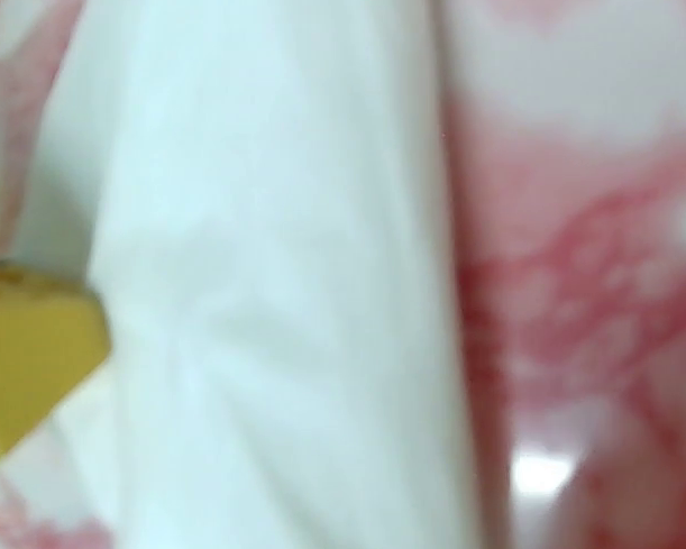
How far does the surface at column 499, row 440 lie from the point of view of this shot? The surface at column 499, row 440 sits about 0.101 metres away.
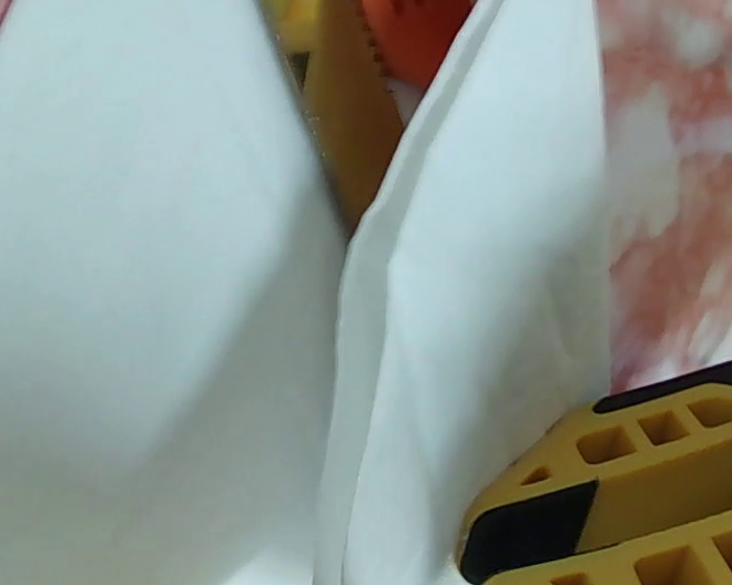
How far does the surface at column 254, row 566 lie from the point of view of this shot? The surface at column 254, row 566 sits about 0.107 metres away.
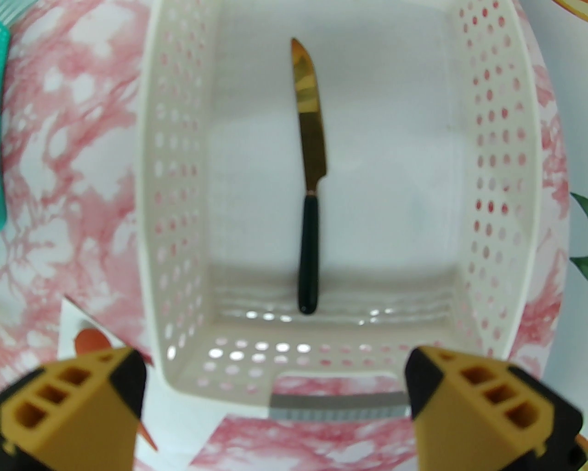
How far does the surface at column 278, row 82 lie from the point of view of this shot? The surface at column 278, row 82 sits about 0.198 metres away.
